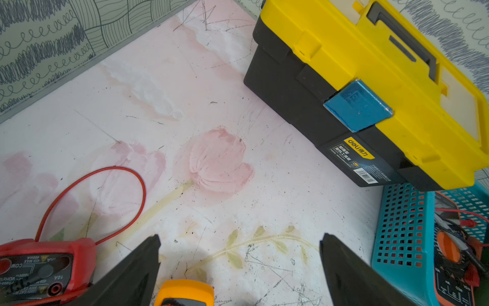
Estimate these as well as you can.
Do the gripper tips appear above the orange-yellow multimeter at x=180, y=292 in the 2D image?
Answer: Yes.
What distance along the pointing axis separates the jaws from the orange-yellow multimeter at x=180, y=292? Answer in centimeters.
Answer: 3.8cm.
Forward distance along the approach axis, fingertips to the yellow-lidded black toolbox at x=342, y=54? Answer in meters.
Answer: 0.175m.
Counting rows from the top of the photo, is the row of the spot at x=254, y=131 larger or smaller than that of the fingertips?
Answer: Smaller.
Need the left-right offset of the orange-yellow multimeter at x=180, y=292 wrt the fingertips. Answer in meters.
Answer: 0.066m left.
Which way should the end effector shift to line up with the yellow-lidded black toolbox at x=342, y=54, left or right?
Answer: Right.
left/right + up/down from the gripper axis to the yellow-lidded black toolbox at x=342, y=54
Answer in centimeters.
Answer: 12.4cm right and 9.0cm up.
